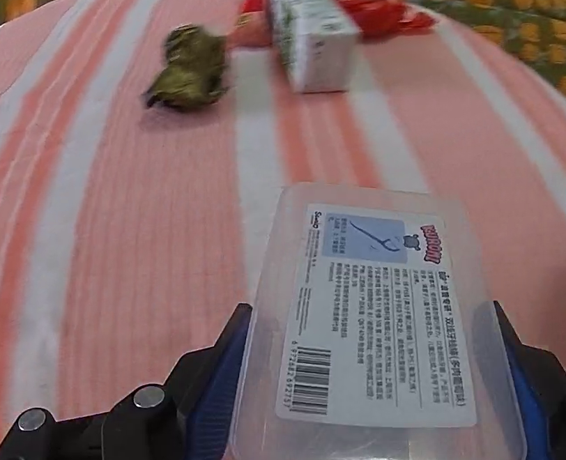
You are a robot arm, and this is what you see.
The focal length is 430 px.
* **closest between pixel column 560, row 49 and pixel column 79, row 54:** Pixel column 79, row 54.
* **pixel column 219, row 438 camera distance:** 0.08 m.
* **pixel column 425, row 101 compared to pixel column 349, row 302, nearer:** Pixel column 349, row 302.
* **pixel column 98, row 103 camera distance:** 0.28 m.
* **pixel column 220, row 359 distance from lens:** 0.09 m.
